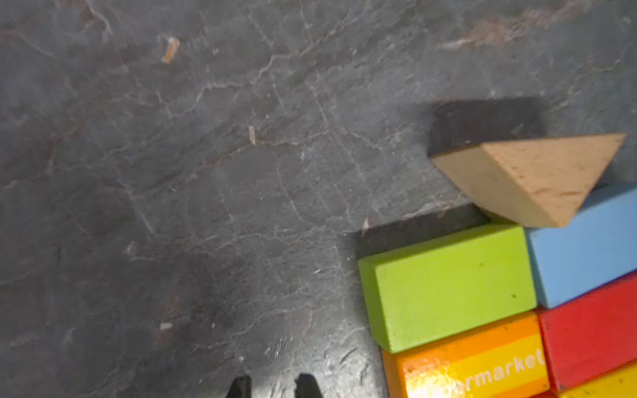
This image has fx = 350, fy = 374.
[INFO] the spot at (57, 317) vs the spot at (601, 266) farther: The spot at (601, 266).
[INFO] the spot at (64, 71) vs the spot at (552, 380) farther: The spot at (552, 380).
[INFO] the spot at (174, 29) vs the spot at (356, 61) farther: The spot at (356, 61).
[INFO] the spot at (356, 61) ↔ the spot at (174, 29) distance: 6.8 cm.
